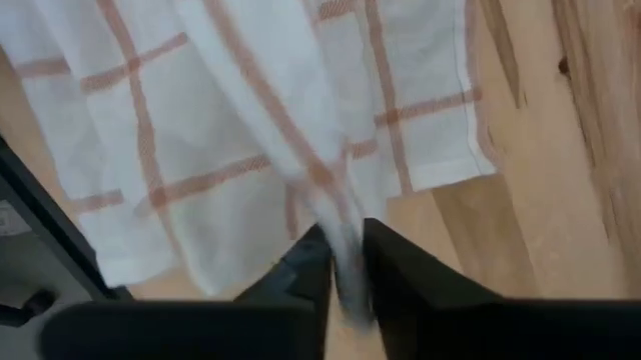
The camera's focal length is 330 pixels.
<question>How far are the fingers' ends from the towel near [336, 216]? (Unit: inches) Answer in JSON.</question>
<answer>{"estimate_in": 0.6}</answer>
